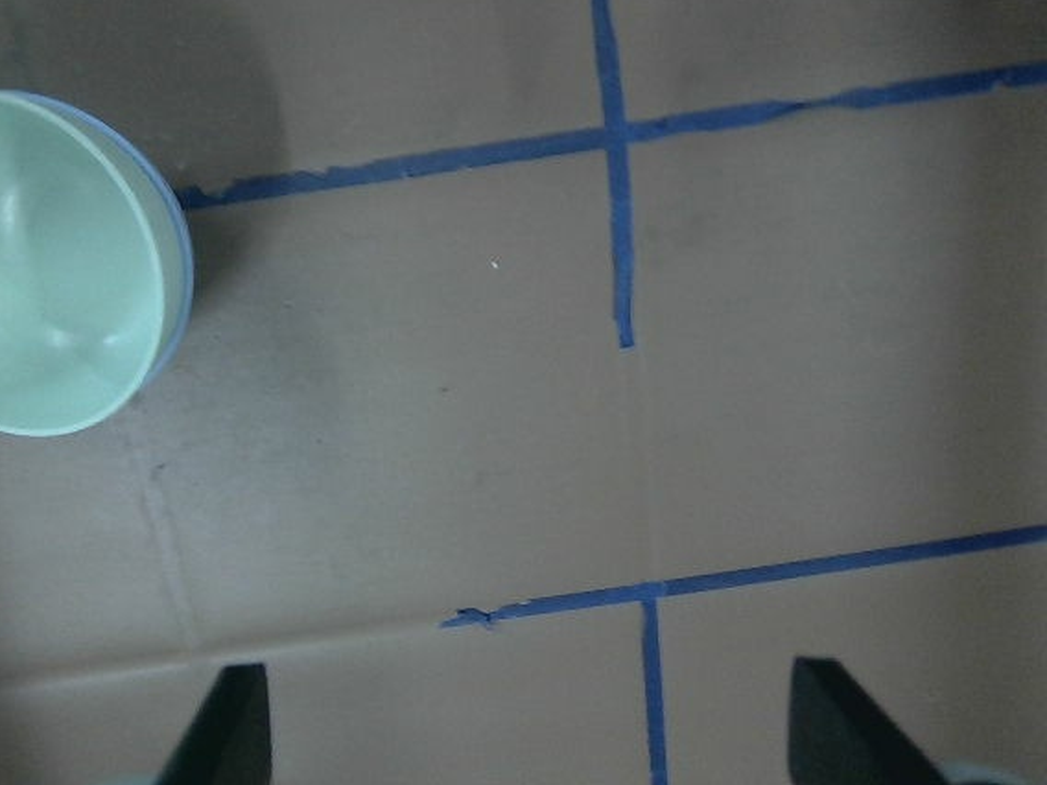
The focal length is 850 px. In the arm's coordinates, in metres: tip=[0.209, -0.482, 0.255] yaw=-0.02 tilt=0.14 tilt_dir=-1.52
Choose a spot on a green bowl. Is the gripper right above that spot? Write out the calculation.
Green bowl: at (28, 244)
Going straight down, the gripper lands at: (481, 366)
Gap right in the picture ≈ -0.204 m
Gap up in the picture ≈ 0.064 m
Picture right, in the arm's axes = (cos(yaw), sin(yaw)) = (cos(-0.02), sin(-0.02)) = (1.000, -0.020)
Picture up, in the arm's axes = (-sin(yaw), cos(yaw)) = (0.020, 1.000)
Move = gap right · picture right + gap up · picture up = -0.204 · (1.000, -0.020) + 0.064 · (0.020, 1.000) = (-0.203, 0.068) m
Target = tip + move = (0.209, -0.482) + (-0.203, 0.068) = (0.006, -0.414) m
Distance to move = √((-0.203)² + 0.068²) = 0.214 m
Lined up (within 0.02 m)? 0.214 ≥ 0.02, so no
